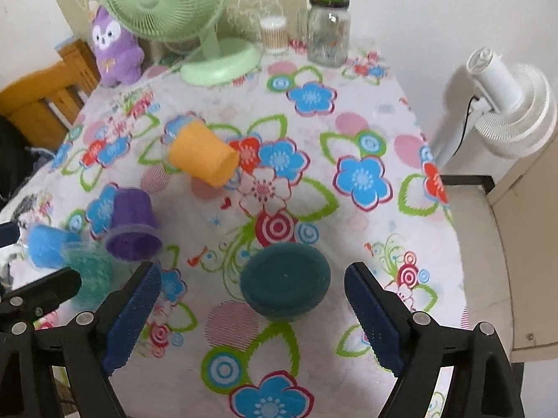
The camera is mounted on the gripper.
(1) Which half of the photo, left or right, would you crop off to keep the purple cup located at (132, 238)?
Solution: right
(2) Which direction of camera yaw, right or left, would bring the purple cup located at (132, 238) closer to the middle of the image?
Solution: left
